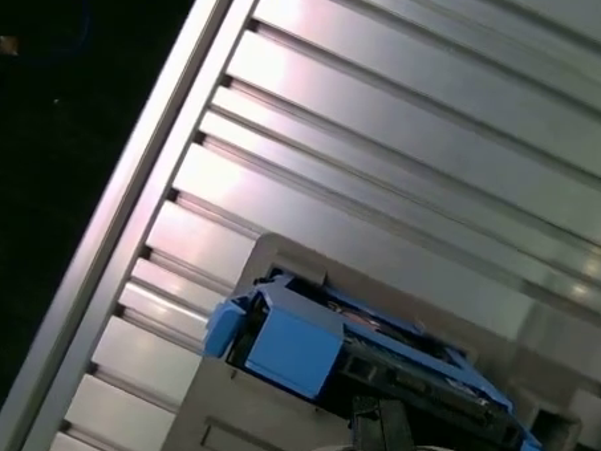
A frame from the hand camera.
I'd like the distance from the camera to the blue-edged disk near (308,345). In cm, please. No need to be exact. Maybe 17 centimetres.
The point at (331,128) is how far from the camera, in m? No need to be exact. Depth: 0.33 metres.
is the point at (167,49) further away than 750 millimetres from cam yep
